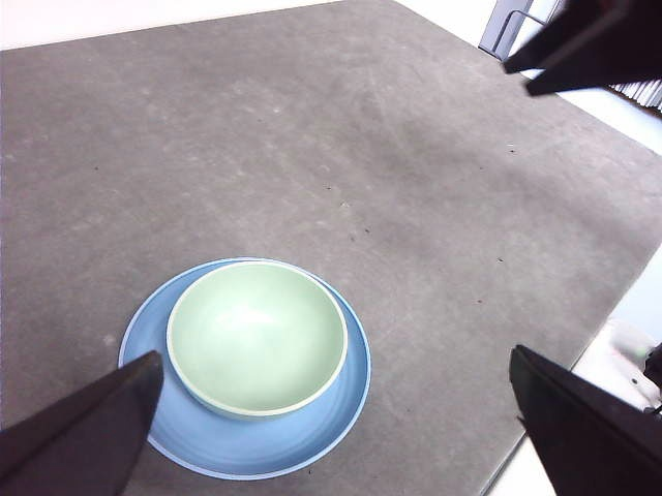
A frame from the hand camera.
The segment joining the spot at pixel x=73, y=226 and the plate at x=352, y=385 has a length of 31 centimetres.
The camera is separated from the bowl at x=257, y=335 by 41 centimetres.
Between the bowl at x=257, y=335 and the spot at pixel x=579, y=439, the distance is 35 centimetres.
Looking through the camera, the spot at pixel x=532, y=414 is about 11 centimetres away.
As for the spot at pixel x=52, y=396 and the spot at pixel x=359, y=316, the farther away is the spot at pixel x=359, y=316.
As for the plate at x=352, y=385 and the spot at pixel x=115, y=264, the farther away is the spot at pixel x=115, y=264.
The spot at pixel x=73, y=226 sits 47 centimetres from the camera.
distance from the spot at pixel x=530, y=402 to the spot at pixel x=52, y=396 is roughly 36 centimetres
